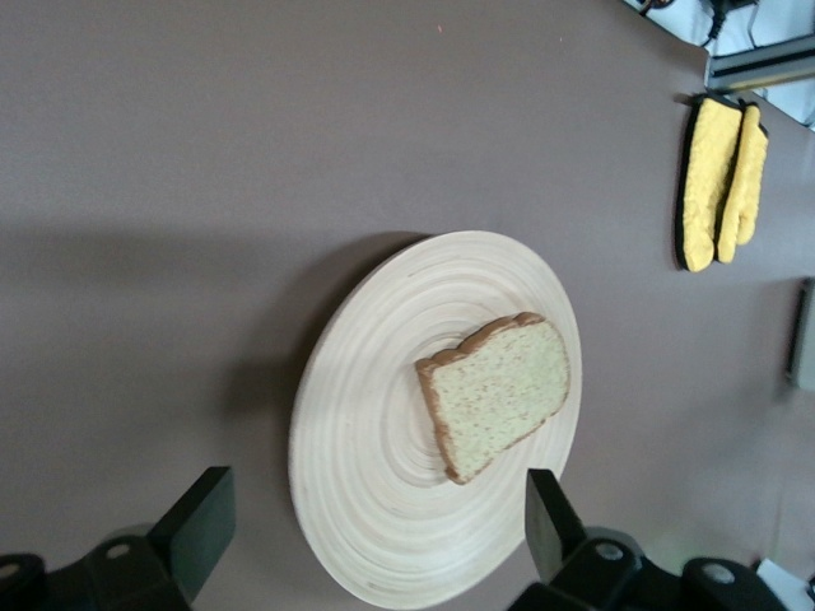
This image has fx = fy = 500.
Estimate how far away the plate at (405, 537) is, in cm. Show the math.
Actual span ≈ 29.3 cm
Edges: (340, 582), (529, 248)
Span in pixels = √((529 - 340)² + (582 - 248)²) = 384 px
Distance = focal length × actual span / span in pixels = 500 × 29.3 / 384 = 38.2 cm
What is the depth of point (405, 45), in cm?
36.4
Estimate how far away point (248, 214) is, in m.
0.309
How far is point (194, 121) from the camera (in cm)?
28.3
